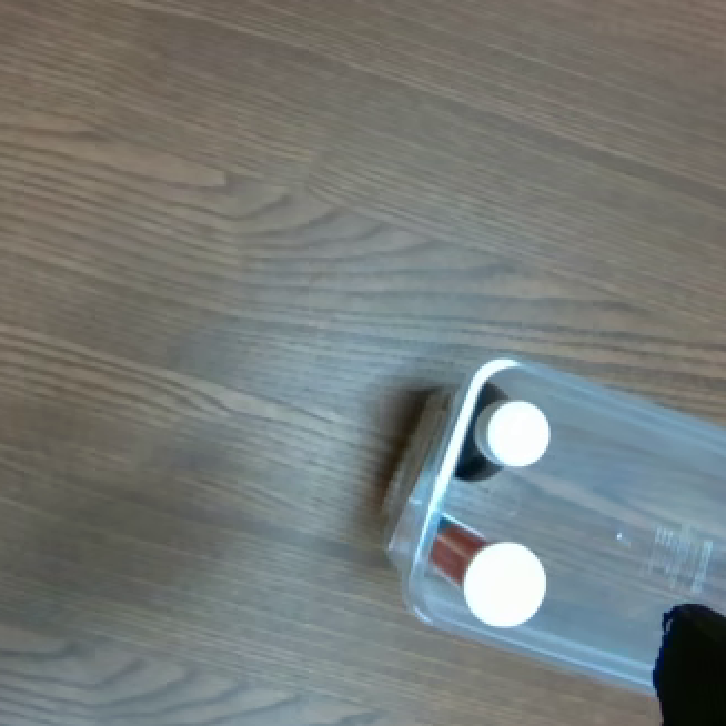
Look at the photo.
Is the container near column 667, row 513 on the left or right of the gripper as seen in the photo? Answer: right
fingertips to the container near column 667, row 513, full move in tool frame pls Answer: 224 mm to the right, 206 mm down, 299 mm forward
